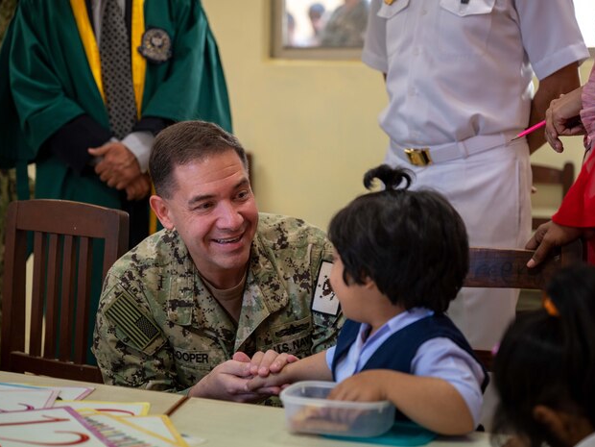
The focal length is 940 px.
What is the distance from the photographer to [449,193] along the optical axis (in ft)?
8.26

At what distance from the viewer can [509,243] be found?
2.55 metres

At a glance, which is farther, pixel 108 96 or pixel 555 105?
pixel 108 96

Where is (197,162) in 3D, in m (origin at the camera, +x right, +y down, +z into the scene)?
(-0.20, -0.12, 1.90)

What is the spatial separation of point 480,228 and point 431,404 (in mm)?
1296

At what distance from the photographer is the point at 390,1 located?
8.72 feet

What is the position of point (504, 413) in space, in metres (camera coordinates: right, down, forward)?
(0.26, 0.24, 1.20)

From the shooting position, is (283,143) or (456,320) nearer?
(456,320)

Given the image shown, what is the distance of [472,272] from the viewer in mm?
1842

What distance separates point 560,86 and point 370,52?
0.62 metres

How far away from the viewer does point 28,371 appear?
2153 millimetres

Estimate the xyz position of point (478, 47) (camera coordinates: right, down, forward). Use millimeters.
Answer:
(474, -461, 2477)

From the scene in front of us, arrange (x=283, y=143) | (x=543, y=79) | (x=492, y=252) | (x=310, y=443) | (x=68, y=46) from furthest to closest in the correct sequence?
(x=283, y=143) > (x=68, y=46) > (x=543, y=79) > (x=492, y=252) > (x=310, y=443)

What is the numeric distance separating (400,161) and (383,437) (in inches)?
54.7

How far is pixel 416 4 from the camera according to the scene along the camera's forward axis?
2566 mm

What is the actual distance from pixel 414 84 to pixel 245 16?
2.03m

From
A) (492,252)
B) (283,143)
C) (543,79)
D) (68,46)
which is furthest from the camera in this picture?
(283,143)

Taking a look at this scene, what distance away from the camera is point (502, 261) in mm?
1835

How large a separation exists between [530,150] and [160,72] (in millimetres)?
1195

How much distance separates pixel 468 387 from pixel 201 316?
771 mm

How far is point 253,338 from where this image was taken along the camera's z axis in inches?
76.7

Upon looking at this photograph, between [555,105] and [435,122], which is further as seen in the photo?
[435,122]

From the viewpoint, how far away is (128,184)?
292cm
